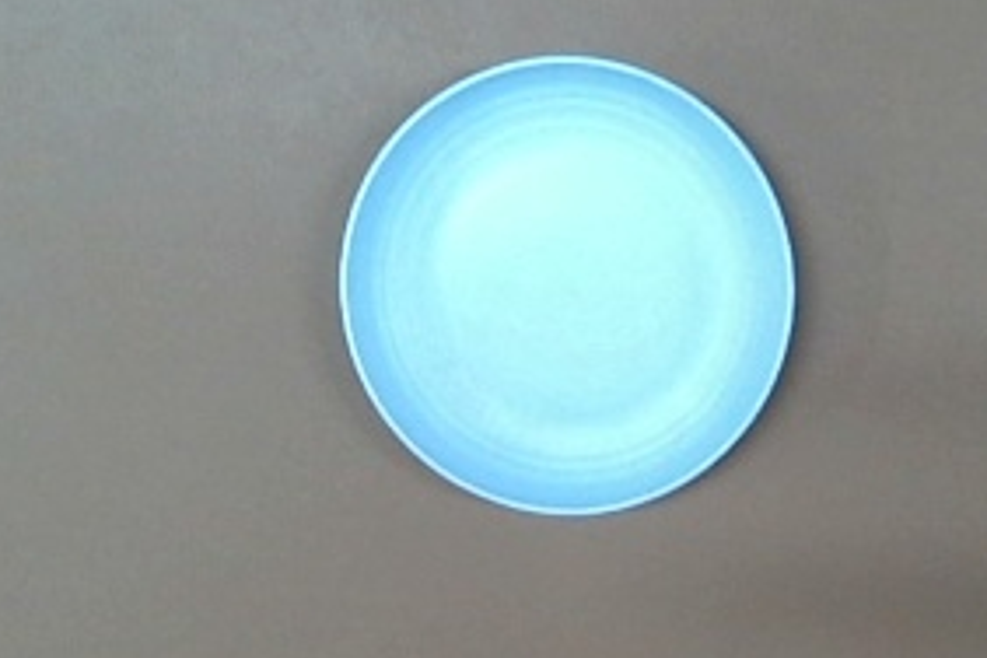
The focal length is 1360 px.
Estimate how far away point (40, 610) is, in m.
0.67
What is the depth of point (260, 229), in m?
0.62
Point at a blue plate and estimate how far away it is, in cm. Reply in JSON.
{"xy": [568, 250], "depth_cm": 61.0}
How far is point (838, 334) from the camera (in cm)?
62.2
